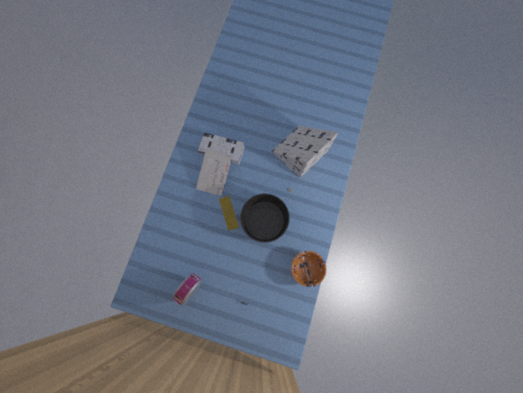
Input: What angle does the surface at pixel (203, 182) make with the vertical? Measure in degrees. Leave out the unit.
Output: 73
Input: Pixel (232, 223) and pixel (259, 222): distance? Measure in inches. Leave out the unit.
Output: 3.1
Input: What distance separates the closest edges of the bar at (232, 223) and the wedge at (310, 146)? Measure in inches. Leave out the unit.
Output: 7.6
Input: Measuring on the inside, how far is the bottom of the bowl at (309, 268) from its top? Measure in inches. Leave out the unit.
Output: 1.3
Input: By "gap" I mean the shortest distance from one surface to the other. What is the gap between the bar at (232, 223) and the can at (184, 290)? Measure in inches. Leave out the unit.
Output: 6.0
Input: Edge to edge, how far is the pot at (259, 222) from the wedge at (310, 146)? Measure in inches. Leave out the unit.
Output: 4.0
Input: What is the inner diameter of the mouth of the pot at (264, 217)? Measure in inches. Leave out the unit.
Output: 5.2
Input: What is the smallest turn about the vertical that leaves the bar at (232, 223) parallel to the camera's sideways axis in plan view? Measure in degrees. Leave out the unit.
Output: 72
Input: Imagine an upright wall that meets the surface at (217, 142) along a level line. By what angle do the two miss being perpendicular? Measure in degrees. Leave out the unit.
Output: 0
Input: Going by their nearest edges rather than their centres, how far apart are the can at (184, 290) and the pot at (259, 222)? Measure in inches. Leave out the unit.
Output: 6.7
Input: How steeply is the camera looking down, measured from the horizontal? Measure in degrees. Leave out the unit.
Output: 77
